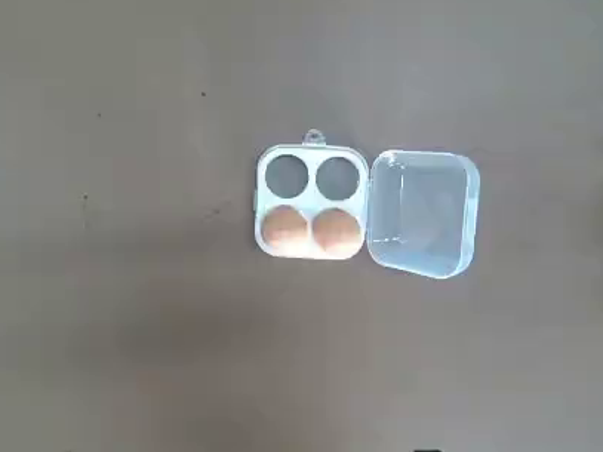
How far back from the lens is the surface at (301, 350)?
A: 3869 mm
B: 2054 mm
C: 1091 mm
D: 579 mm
D
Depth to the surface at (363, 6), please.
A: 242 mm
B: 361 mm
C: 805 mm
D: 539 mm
D
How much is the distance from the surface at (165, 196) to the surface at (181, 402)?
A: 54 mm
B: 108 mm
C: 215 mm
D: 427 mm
C
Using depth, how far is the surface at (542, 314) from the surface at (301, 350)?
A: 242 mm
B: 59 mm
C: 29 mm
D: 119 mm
A
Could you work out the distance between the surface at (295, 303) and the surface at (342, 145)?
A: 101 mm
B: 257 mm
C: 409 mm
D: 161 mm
D
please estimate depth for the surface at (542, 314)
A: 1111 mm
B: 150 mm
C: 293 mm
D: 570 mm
D
